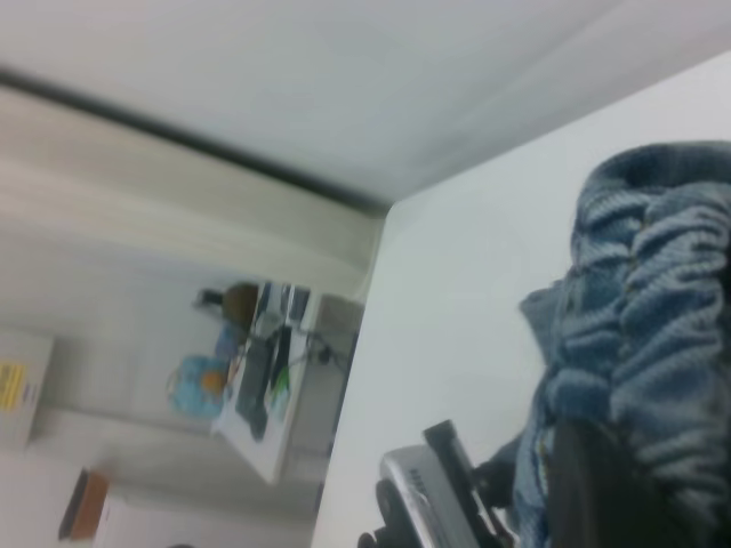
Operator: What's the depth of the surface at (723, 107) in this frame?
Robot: 40.2 cm
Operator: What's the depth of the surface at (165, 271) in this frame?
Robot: 257.3 cm
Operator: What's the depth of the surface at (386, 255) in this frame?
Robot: 87.9 cm
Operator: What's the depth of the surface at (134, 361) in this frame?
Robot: 264.1 cm
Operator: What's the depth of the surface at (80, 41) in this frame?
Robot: 72.0 cm
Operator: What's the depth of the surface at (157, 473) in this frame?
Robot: 269.4 cm
